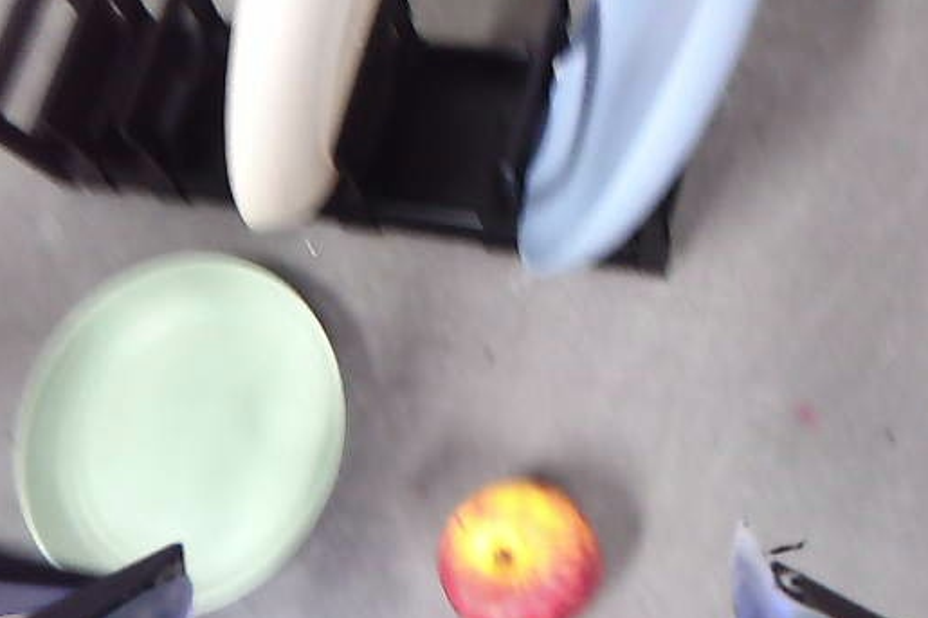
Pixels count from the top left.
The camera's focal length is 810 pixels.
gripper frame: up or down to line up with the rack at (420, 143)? up
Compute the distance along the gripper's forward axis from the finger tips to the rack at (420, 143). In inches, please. 14.6 inches
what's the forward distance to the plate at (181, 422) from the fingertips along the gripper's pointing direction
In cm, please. 32.0 centimetres
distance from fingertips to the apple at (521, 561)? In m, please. 0.215 metres
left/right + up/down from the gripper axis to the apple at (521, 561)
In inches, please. 0.9 inches right and 4.4 inches down
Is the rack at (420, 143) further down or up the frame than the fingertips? up
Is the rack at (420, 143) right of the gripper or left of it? left
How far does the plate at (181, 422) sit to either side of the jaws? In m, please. 0.165 metres left
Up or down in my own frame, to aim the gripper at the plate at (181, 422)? down
